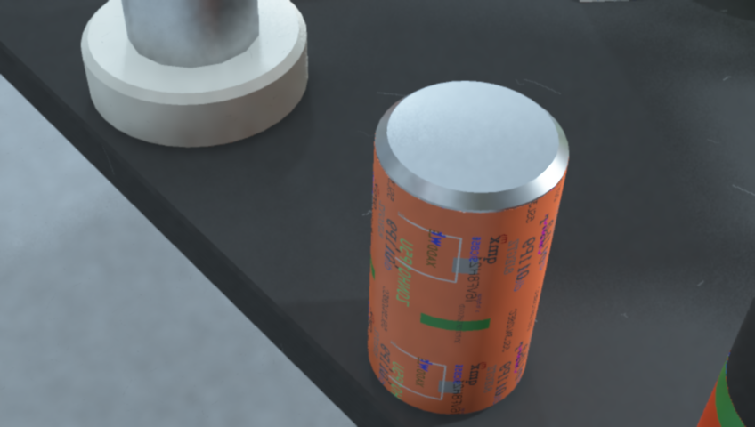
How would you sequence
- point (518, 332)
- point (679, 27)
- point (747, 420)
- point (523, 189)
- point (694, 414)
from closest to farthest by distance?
point (747, 420) < point (523, 189) < point (518, 332) < point (694, 414) < point (679, 27)

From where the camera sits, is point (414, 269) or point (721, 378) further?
point (414, 269)

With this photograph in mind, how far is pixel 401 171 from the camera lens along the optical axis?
0.335 m

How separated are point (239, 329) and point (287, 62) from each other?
0.812m

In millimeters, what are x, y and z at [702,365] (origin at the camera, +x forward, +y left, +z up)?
(433, -137, -64)

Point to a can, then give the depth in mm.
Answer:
(460,242), 337 mm

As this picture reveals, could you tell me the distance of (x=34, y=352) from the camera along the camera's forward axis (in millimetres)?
1257

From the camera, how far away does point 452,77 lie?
0.570 m

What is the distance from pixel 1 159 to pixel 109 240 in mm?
244

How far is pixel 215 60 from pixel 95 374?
0.814 m

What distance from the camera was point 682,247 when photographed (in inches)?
18.96

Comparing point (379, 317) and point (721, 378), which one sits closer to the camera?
point (721, 378)

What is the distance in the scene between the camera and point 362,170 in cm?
51.4

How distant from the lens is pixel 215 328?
1.291 metres

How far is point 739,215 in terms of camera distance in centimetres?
49.8

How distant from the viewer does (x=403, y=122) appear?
13.80 inches

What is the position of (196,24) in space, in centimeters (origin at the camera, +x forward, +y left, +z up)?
(49.5, 8.7, 9.1)

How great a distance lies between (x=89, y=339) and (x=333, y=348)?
2.985 ft
